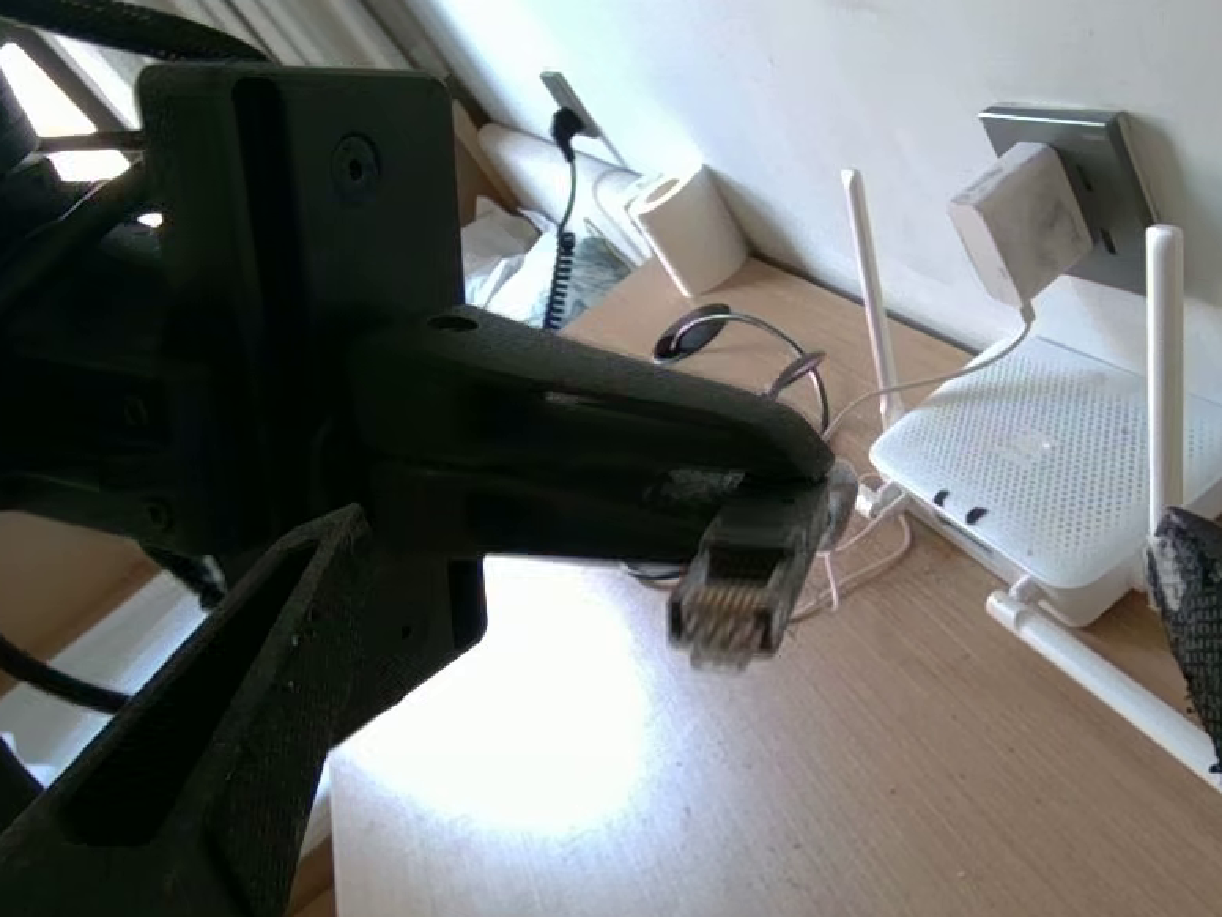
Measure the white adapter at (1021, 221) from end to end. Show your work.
Physical span ≈ 5.9 cm
Endpoints: (981, 175), (1065, 271)
Apparent span = √((1065 − 981)² + (271 − 175)²) = 128 px
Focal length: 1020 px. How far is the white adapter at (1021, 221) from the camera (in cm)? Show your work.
Distance from the camera = focal length × physical span ÷ apparent span = 1020 × 5.9 ÷ 128 = 47.0 cm
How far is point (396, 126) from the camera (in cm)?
16.6
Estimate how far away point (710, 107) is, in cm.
87.0
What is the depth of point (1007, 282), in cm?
46.3
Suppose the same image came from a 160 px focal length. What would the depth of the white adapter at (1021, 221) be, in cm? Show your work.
Distance from the camera = focal length × physical span ÷ apparent span = 160 × 5.9 ÷ 128 = 7.4 cm
